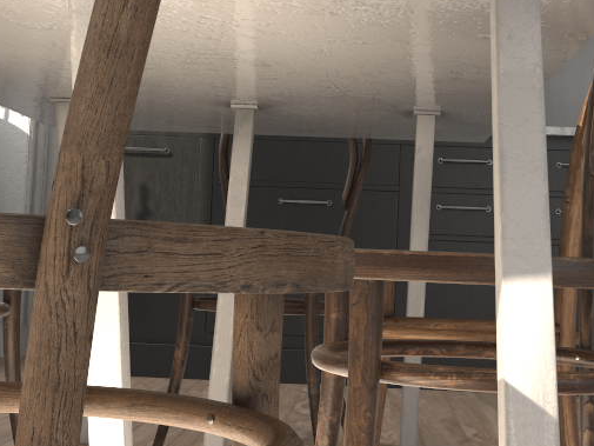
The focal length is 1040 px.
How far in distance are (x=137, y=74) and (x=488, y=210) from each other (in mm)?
3385

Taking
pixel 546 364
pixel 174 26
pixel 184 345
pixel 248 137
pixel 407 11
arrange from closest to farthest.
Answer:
pixel 546 364
pixel 407 11
pixel 174 26
pixel 248 137
pixel 184 345

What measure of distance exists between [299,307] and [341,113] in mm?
432

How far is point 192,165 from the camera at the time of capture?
379 centimetres

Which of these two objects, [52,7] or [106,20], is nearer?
[106,20]

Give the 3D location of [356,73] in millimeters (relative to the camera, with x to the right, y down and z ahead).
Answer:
(100, -248, 1721)

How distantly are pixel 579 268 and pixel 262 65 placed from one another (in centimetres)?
83

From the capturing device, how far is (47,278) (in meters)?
0.39

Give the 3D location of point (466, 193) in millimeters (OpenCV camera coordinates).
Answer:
(607, -106, 3722)

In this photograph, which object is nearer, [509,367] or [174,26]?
[509,367]

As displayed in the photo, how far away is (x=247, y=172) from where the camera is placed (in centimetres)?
208

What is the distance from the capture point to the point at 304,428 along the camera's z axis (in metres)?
2.74

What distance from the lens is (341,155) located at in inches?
148

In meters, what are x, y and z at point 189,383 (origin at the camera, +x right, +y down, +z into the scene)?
(-0.37, 0.55, 3.63)

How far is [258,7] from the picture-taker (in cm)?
130

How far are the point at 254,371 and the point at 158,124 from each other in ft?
6.12

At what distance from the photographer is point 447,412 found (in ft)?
10.3

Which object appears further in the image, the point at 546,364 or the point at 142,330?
the point at 142,330

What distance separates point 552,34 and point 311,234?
0.96m

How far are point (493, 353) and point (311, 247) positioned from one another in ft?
2.96

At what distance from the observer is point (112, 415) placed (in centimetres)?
75

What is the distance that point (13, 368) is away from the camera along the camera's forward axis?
75.9 inches

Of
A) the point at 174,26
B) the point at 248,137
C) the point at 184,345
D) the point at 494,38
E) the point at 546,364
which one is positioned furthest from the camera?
the point at 184,345
